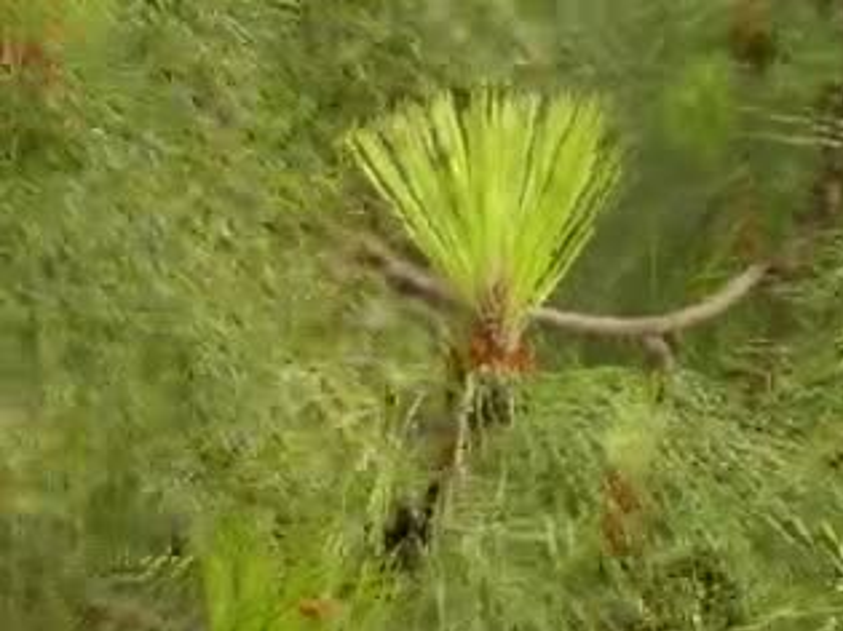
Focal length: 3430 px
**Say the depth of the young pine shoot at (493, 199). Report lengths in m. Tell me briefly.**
Maybe 1.45 metres.

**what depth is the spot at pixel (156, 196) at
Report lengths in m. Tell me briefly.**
Depth: 1.53 metres.

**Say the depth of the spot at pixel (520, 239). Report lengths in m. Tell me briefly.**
Close to 1.46 metres.

